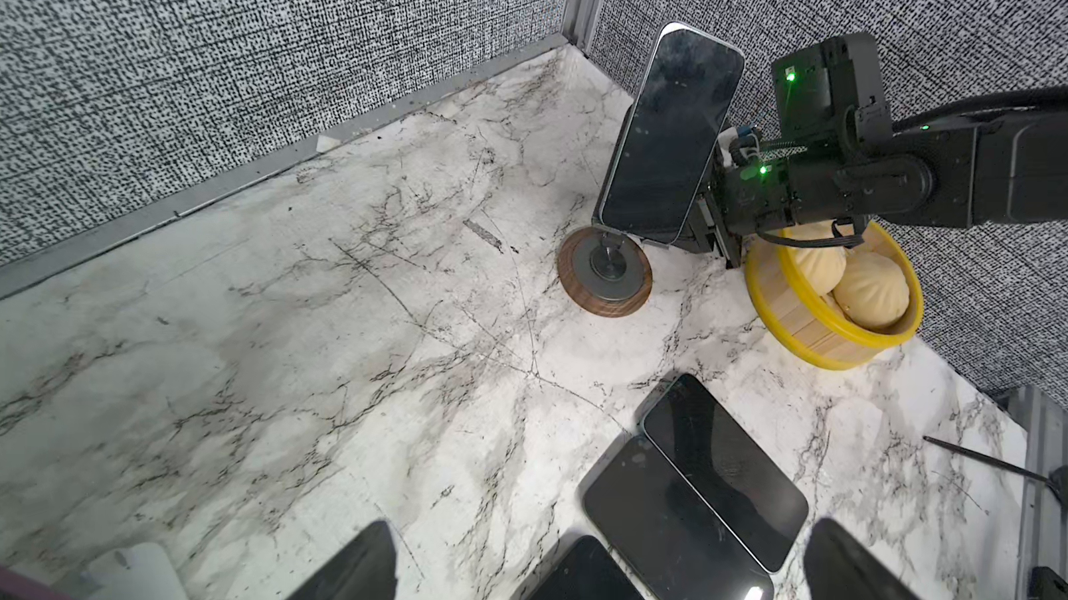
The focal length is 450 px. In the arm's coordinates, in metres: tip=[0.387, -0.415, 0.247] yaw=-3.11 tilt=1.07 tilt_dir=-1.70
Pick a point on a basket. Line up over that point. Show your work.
Basket: pixel (834, 343)
Spot straight below the gripper: (487, 588)
Offset right in the image ≈ 0.293 m
Offset up in the image ≈ 0.182 m
Image right, in the arm's axes = (cos(yaw), sin(yaw)) = (cos(-3.11), sin(-3.11)) = (-1.000, -0.032)
Image up, in the arm's axes = (-sin(yaw), cos(yaw)) = (0.032, -1.000)
Move = offset right × image right + offset up × image up = 0.293 × (-1.000, -0.032) + 0.182 × (0.032, -1.000) = (-0.287, -0.191) m
Target = tip + move = (0.387, -0.415) + (-0.287, -0.191) = (0.100, -0.606) m
Distance to move = √((-0.287)² + (-0.191)²) = 0.345 m
Lined up before the move (within 0.02 m)? 0.345 ≥ 0.02, so no
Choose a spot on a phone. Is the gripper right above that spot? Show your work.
Phone: pixel (693, 429)
Spot straight below the gripper: (487, 588)
Offset right in the image ≈ 0.152 m
Offset up in the image ≈ 0.104 m
Image right, in the arm's axes = (cos(yaw), sin(yaw)) = (cos(-3.11), sin(-3.11)) = (-1.000, -0.032)
Image up, in the arm's axes = (-sin(yaw), cos(yaw)) = (0.032, -1.000)
Move = offset right × image right + offset up × image up = 0.152 × (-1.000, -0.032) + 0.104 × (0.032, -1.000) = (-0.149, -0.109) m
Target = tip + move = (0.387, -0.415) + (-0.149, -0.109) = (0.238, -0.524) m
Distance to move = √((-0.149)² + (-0.109)²) = 0.185 m
Lined up (within 0.02 m)? 0.185 ≥ 0.02, so no
